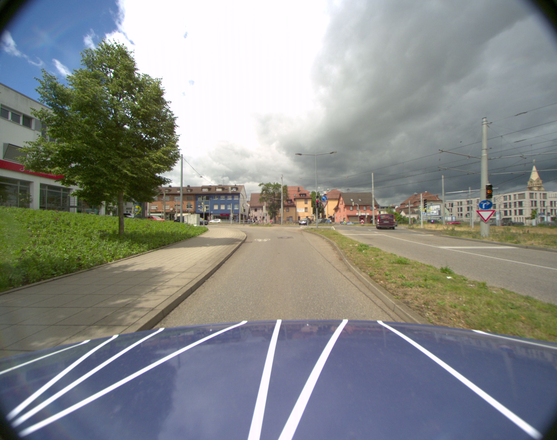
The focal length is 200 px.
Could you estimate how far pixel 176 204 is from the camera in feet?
208

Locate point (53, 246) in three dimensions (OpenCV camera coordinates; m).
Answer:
(-8.01, 0.88, 6.92)

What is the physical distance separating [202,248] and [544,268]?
12.3 m

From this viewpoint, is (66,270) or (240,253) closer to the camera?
(66,270)

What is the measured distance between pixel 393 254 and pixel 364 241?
4.30 metres

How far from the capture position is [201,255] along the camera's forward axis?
8.19m

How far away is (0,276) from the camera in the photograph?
14.7ft

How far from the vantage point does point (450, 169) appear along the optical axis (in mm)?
16170

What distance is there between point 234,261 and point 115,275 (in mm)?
3521

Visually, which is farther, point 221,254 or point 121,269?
point 221,254

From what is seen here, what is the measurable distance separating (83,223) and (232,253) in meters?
10.7

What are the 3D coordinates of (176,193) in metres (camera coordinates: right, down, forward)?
(-33.48, -9.34, 63.47)

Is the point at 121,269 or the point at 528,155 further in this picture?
the point at 528,155

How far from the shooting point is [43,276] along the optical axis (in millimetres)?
4678

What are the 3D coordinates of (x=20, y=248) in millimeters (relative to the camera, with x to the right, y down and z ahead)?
(-8827, 891, 6674)

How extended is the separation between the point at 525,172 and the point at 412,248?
1814 centimetres

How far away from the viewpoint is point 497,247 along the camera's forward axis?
31.0 ft

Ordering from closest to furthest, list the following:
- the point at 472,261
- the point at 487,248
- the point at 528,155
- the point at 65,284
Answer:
the point at 65,284, the point at 472,261, the point at 487,248, the point at 528,155

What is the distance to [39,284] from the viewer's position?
4329mm

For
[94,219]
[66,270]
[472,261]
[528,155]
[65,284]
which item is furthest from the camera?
[528,155]

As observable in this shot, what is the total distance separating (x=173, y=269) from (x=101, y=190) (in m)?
5.33

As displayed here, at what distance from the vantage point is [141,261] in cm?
696

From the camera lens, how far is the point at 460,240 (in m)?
12.0
